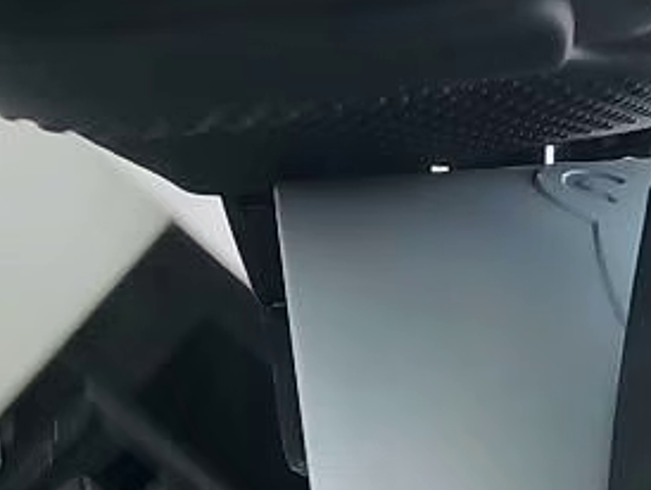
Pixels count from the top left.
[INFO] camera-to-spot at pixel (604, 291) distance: 8 cm.
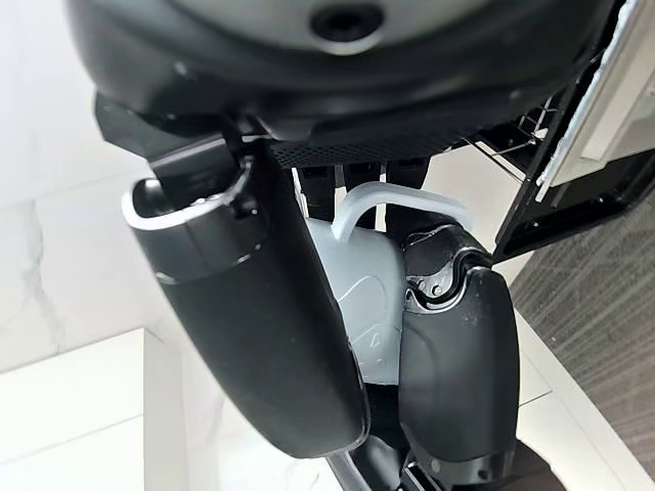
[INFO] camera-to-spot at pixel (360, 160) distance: 10 cm.
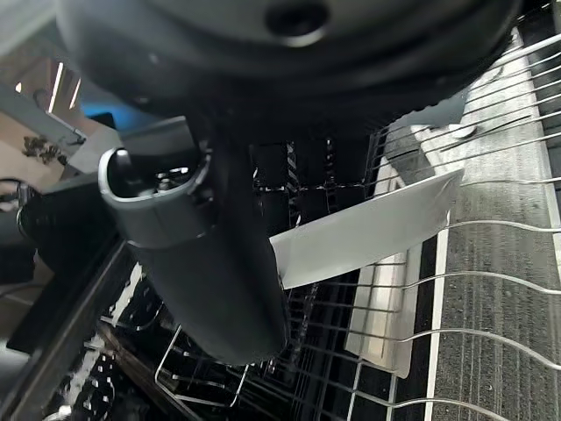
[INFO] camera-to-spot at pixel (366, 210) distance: 12 cm.
